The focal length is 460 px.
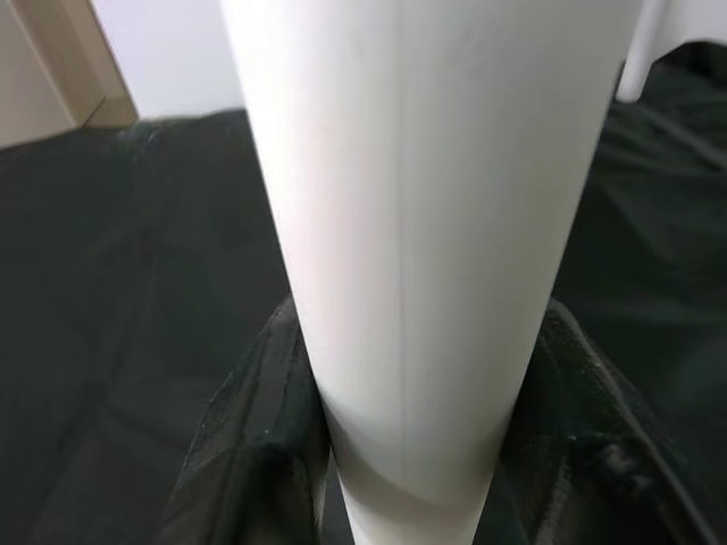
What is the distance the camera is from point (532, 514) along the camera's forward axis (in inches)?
2.57

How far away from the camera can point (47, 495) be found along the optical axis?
0.23 meters

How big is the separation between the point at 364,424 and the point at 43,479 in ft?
0.84

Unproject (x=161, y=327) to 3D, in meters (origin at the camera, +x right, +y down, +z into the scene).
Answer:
(-0.143, 0.039, 0.321)

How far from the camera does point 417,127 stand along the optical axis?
0.04 m

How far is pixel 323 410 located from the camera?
68 millimetres

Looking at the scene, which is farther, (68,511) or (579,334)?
(68,511)

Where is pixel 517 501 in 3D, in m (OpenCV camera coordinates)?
(0.023, 0.035, 0.070)

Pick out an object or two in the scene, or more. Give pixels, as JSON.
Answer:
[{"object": "white leg", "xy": [420, 227]}]

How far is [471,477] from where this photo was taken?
0.07m

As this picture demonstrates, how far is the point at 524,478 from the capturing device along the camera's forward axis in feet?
0.22

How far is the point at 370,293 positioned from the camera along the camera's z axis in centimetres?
5.2

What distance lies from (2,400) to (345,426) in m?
0.31

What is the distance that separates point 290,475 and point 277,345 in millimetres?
18

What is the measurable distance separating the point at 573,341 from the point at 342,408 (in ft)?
0.12

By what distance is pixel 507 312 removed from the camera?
5.3 centimetres

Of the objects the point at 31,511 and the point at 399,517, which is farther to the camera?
the point at 31,511
